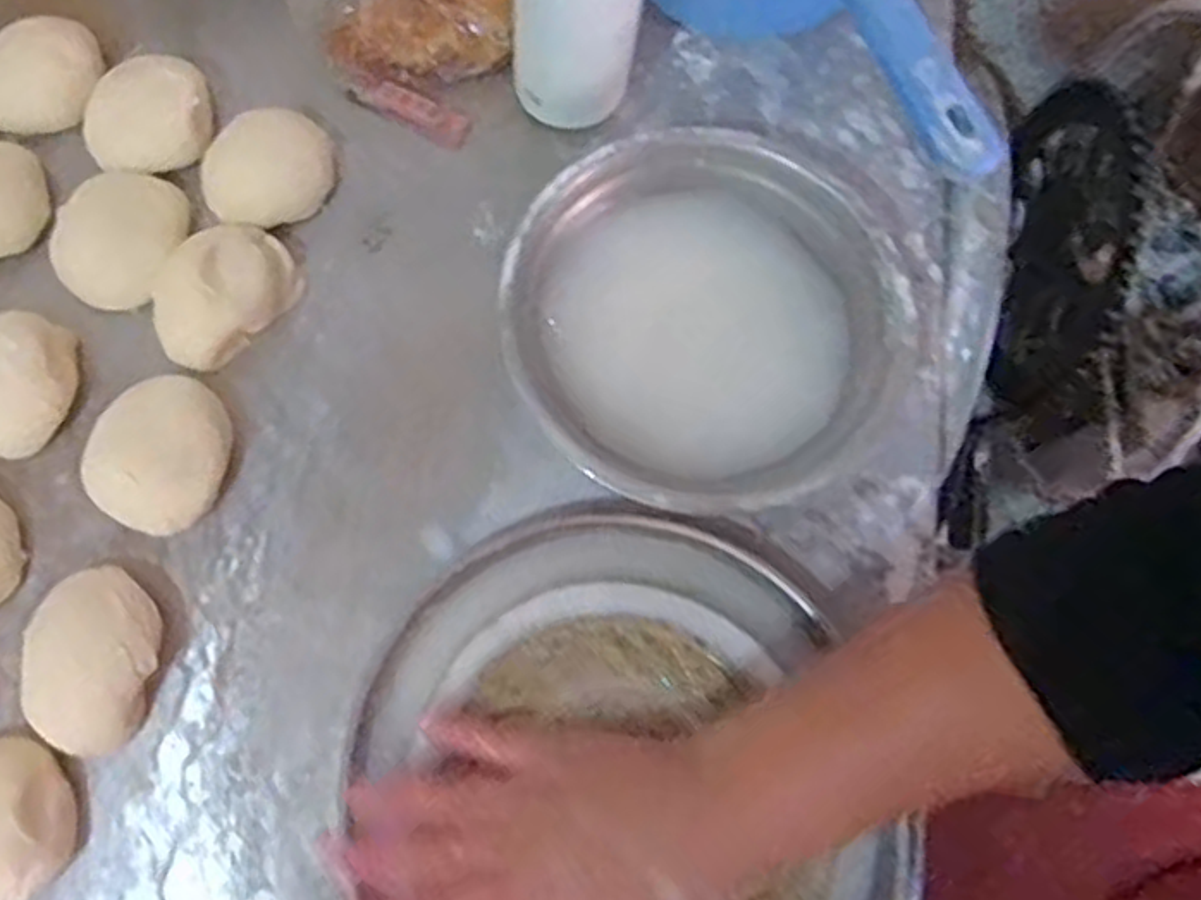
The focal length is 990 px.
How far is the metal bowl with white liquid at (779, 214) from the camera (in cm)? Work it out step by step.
Opposite edges: (500, 319), (917, 319)
Real span ≈ 20.9 cm
Apparent span = 917 - 500 = 417 px
Distance from the camera = focal length * real span / apparent span = 990 * 20.9 / 417 = 49.6 cm
